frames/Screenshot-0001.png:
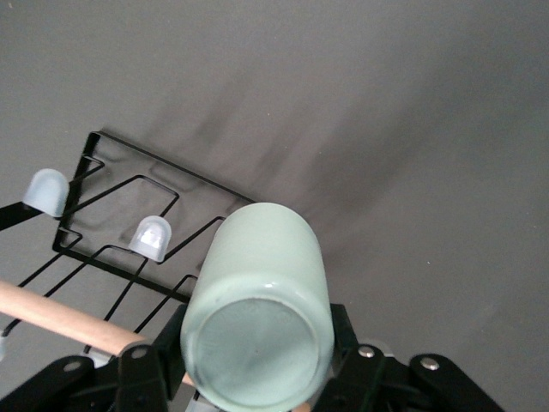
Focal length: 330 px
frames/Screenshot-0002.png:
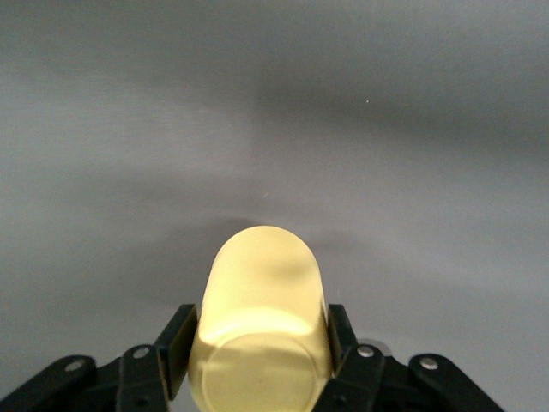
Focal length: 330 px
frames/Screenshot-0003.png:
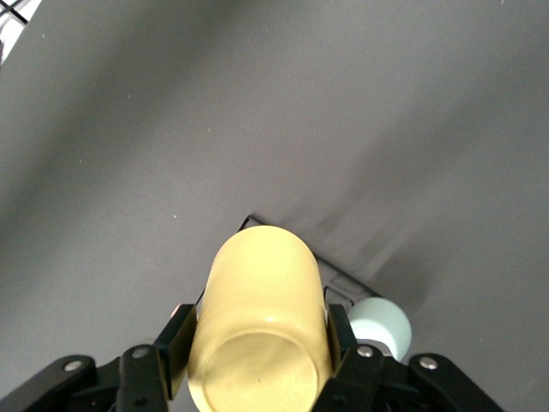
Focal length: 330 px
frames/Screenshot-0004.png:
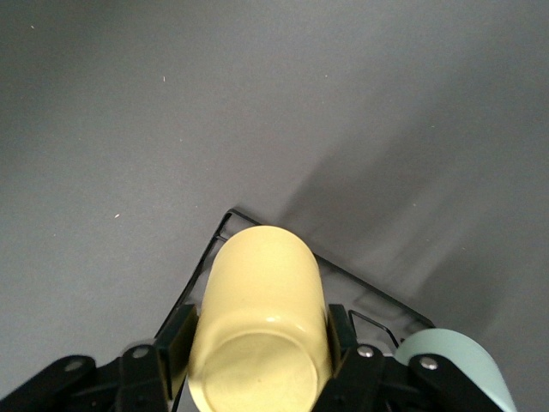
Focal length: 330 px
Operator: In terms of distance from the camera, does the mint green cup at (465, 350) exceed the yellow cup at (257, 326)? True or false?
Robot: True
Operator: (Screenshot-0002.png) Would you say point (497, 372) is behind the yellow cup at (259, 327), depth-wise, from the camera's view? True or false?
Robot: True
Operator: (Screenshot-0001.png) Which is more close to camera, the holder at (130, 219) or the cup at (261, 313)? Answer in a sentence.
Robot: The cup is in front.
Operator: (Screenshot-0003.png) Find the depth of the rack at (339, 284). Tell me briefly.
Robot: 46.1 centimeters.
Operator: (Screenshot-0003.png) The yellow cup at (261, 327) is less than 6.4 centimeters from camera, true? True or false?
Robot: False
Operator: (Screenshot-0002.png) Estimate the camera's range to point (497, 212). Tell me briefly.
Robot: Looks like 28.1 centimeters.
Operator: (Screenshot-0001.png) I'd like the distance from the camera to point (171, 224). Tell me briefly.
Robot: Roughly 34.3 centimeters.
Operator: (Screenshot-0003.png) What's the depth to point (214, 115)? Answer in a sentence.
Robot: It's about 42.6 centimeters away.
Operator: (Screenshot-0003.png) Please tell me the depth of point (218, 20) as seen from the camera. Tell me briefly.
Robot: About 40.4 centimeters.
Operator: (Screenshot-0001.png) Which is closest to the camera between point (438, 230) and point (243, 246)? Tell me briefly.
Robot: Point (243, 246), by the look of it.
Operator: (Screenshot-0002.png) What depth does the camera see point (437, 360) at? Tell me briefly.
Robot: 10.5 centimeters from the camera.
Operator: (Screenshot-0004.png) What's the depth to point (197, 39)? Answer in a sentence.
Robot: The depth is 27.3 centimeters.
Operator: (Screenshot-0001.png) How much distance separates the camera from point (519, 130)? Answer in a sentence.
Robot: I'd estimate 34.2 centimeters.
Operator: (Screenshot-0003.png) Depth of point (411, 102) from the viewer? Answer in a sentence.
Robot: I'd say 40.9 centimeters.
